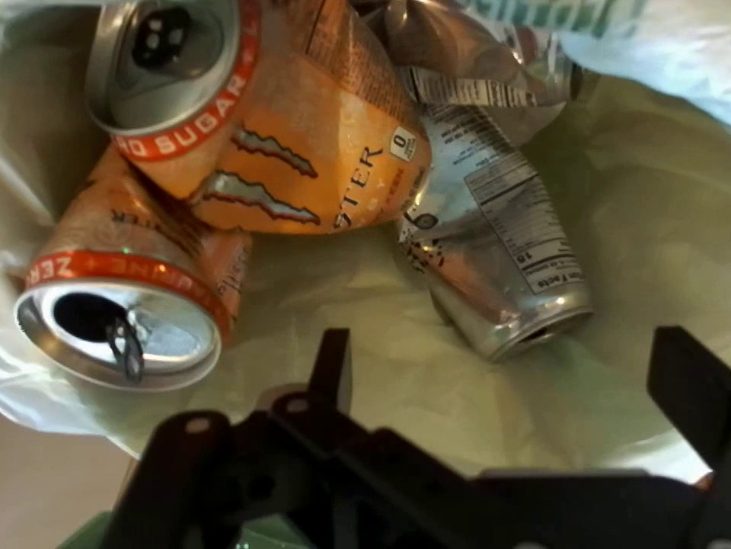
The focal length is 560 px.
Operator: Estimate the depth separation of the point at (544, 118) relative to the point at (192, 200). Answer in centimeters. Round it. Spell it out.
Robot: Fourteen centimetres.
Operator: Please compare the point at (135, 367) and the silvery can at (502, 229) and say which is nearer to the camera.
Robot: The point at (135, 367).
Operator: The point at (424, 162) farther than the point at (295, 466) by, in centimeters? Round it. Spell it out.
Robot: Thirteen centimetres.
